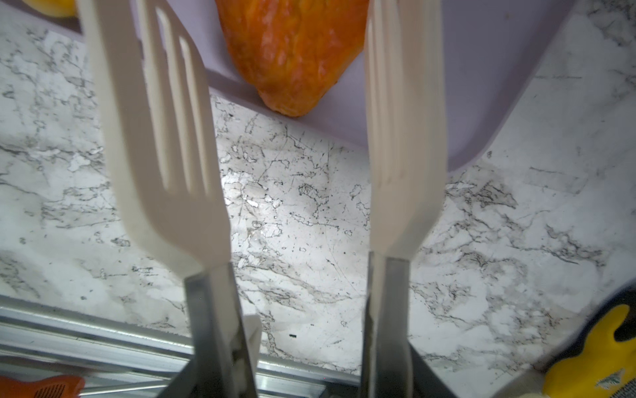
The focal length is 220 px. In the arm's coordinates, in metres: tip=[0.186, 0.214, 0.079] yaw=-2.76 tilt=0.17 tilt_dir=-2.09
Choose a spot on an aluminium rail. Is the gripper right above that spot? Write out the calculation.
Aluminium rail: at (68, 330)
Going straight down, the gripper lands at: (298, 231)
Gap right in the image ≈ -0.179 m
Gap up in the image ≈ -0.075 m
Image right, in the arm's axes = (cos(yaw), sin(yaw)) = (cos(-2.76), sin(-2.76)) = (-0.928, -0.372)
Image up, in the arm's axes = (-sin(yaw), cos(yaw)) = (0.372, -0.928)
Move = gap right × image right + gap up × image up = -0.179 × (-0.928, -0.372) + (-0.075) × (0.372, -0.928) = (0.138, 0.136) m
Target = tip + move = (0.186, 0.214) + (0.138, 0.136) = (0.324, 0.350) m
Distance to move = √(0.138² + 0.136²) = 0.194 m
Lined up (within 0.02 m)? 0.194 ≥ 0.02, so no
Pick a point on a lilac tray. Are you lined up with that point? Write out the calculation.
Lilac tray: at (482, 87)
Going straight down, the gripper lands at: (298, 231)
Gap right in the image ≈ 0.113 m
Gap up in the image ≈ 0.091 m
Image right, in the arm's axes = (cos(yaw), sin(yaw)) = (cos(-2.76), sin(-2.76)) = (-0.928, -0.372)
Image up, in the arm's axes = (-sin(yaw), cos(yaw)) = (0.372, -0.928)
Move = gap right × image right + gap up × image up = 0.113 × (-0.928, -0.372) + 0.091 × (0.372, -0.928) = (-0.071, -0.126) m
Target = tip + move = (0.186, 0.214) + (-0.071, -0.126) = (0.115, 0.088) m
Distance to move = √((-0.071)² + (-0.126)²) = 0.145 m
Lined up (within 0.02 m)? 0.145 ≥ 0.02, so no
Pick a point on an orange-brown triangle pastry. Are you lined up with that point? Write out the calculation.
Orange-brown triangle pastry: at (292, 52)
Going straight down, the gripper lands at: (298, 231)
Gap right in the image ≈ -0.005 m
Gap up in the image ≈ 0.099 m
Image right, in the arm's axes = (cos(yaw), sin(yaw)) = (cos(-2.76), sin(-2.76)) = (-0.928, -0.372)
Image up, in the arm's axes = (-sin(yaw), cos(yaw)) = (0.372, -0.928)
Move = gap right × image right + gap up × image up = -0.005 × (-0.928, -0.372) + 0.099 × (0.372, -0.928) = (0.041, -0.090) m
Target = tip + move = (0.186, 0.214) + (0.041, -0.090) = (0.227, 0.124) m
Distance to move = √(0.041² + (-0.090)²) = 0.099 m
Lined up (within 0.02 m)? 0.099 ≥ 0.02, so no
